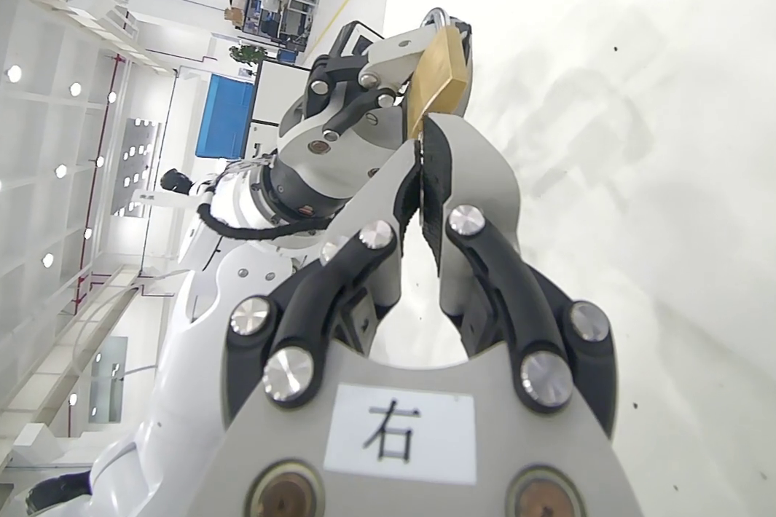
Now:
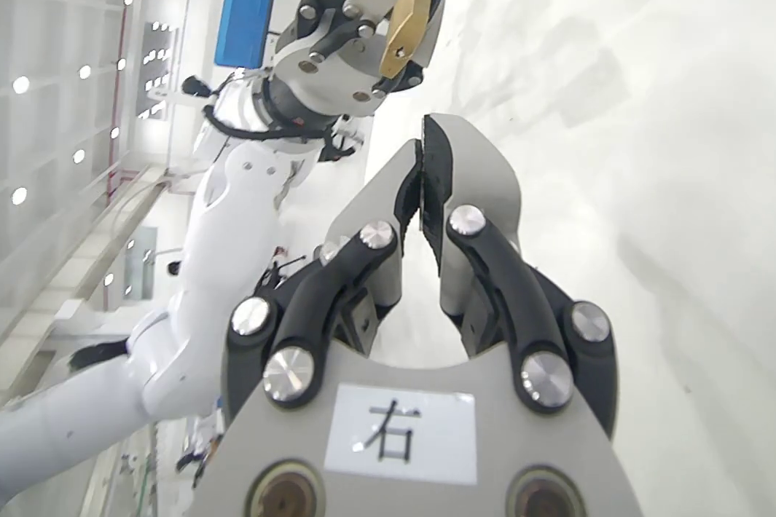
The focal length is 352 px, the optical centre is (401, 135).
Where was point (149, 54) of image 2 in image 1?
[129, 150]
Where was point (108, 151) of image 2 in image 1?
[80, 253]
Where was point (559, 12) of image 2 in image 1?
[557, 74]
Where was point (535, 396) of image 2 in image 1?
on the gripper
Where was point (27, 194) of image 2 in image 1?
out of view
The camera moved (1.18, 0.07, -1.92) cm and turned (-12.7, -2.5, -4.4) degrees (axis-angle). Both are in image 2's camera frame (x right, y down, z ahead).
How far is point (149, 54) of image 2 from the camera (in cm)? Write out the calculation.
Match in image 1: (129, 150)
Lens distortion: too large to triangulate
Depth: about 528.8 cm
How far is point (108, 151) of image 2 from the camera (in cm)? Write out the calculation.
Match in image 1: (80, 253)
Lens distortion: too large to triangulate
Depth: about 523.5 cm
